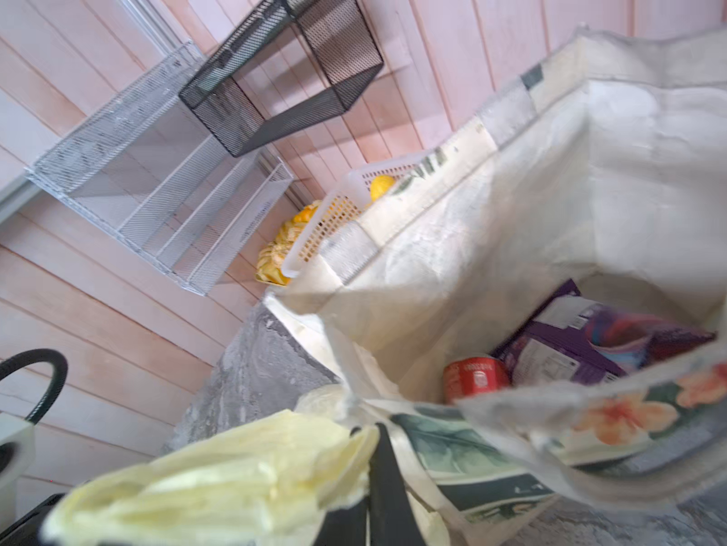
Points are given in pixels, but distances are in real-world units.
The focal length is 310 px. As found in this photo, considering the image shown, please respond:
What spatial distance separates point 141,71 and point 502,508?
858 millimetres

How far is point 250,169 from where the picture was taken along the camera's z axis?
69.5 centimetres

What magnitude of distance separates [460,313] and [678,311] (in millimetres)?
182

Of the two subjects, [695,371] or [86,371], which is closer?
[695,371]

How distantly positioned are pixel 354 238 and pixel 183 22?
0.654 meters

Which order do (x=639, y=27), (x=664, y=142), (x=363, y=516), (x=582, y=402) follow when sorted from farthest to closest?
(x=639, y=27), (x=664, y=142), (x=582, y=402), (x=363, y=516)

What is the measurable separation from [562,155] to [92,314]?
77.3 cm

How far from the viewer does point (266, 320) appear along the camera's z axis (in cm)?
67.6

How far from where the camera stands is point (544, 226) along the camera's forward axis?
295 mm

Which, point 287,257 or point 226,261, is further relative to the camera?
point 226,261

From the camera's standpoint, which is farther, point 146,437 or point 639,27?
point 146,437

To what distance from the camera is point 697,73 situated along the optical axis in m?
0.160

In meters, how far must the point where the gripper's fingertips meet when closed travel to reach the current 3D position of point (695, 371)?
0.124

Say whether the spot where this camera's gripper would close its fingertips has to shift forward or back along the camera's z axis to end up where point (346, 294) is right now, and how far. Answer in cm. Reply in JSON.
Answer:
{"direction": "forward", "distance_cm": 14.2}

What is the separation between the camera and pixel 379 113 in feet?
1.776

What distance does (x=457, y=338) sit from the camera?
32.6 centimetres

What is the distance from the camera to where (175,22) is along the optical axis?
594mm

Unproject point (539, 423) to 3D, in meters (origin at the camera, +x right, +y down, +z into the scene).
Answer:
(0.056, 0.045, 0.097)

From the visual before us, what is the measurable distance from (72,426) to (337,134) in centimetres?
72.8

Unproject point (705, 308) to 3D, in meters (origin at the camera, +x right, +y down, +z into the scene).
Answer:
(0.277, 0.026, 0.247)

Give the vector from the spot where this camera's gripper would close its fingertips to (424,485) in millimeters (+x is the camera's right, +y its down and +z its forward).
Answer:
(38, 70, 90)

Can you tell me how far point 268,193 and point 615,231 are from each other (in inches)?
24.60

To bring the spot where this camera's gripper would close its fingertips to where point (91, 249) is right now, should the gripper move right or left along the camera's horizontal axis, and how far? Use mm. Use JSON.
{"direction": "left", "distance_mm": 512}

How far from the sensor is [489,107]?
0.222m

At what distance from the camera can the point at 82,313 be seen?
0.573 m

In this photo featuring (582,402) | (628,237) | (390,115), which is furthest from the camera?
(390,115)

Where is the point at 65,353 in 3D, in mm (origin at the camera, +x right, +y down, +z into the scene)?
(-545, 138, 561)
